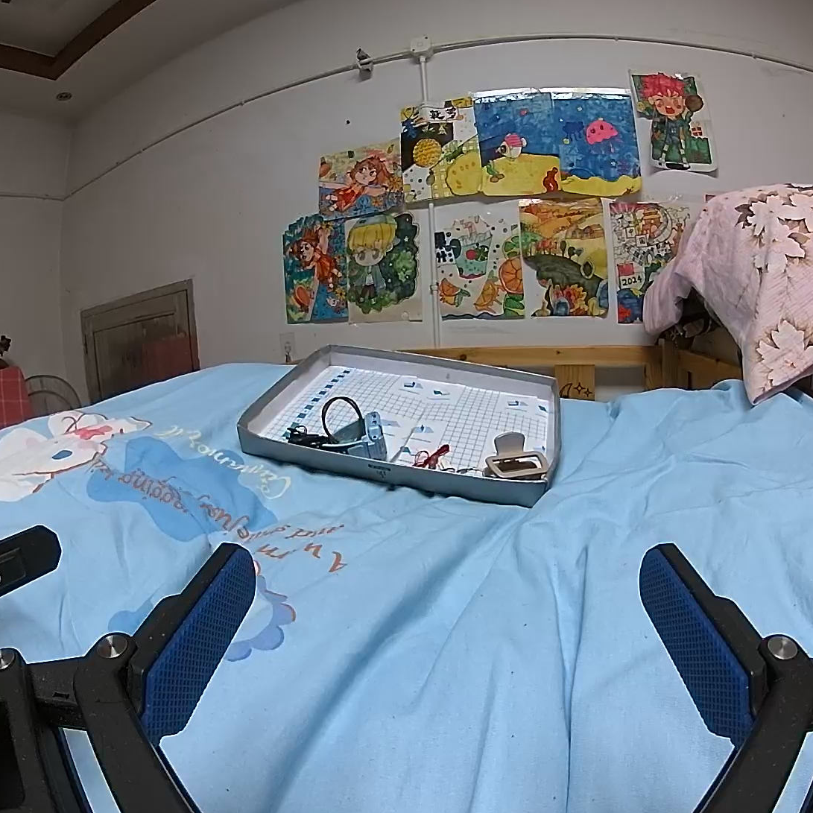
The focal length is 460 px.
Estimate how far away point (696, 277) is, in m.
0.700
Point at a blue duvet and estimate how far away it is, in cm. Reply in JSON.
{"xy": [445, 689], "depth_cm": 18.7}
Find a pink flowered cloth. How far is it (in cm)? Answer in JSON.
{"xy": [805, 272], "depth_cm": 46.1}
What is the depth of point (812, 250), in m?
0.462
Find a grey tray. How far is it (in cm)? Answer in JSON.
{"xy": [396, 363], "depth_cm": 67.8}
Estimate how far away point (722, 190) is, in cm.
110.1
